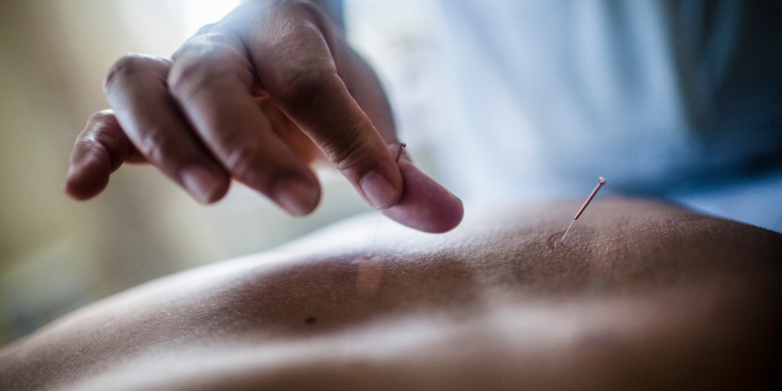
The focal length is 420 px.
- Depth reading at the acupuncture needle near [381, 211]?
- Roughly 0.141 m
